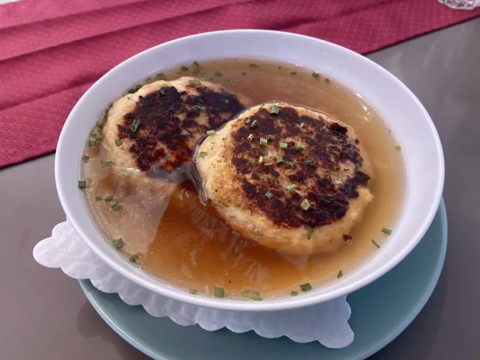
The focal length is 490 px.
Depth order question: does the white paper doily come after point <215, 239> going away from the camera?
no

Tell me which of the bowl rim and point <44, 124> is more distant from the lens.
Between point <44, 124> and the bowl rim, the one that lies farther from the camera is point <44, 124>.

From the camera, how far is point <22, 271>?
Point <22, 271> has a depth from the camera of 25.0 cm.

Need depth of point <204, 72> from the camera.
The camera is separated from point <204, 72> by 29.8 cm.

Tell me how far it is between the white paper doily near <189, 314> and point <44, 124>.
distance from the white paper doily near <189, 314> to point <44, 124> is roughly 16.8 cm

